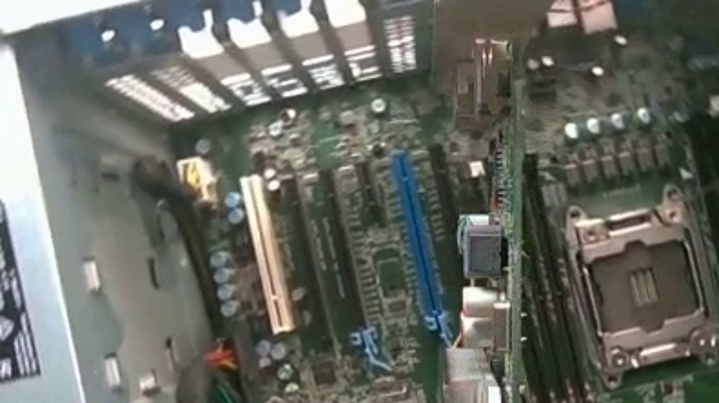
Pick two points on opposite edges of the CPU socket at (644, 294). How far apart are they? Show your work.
Actual size: about 8.4 cm
Opposite edges: (629, 212), (658, 361)
Size in pixels = sqrt((658 - 629)^2 + (361 - 212)^2) = 152 px
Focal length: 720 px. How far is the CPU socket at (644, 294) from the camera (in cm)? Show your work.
Depth = focal length * actual size / size in pixels = 720 * 8.4 / 152 = 39.8 cm
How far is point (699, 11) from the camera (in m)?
0.398
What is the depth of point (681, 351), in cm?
39.2
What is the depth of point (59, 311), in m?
0.249
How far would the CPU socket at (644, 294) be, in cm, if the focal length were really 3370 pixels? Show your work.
Depth = focal length * actual size / size in pixels = 3370 * 8.4 / 152 = 186.2 cm
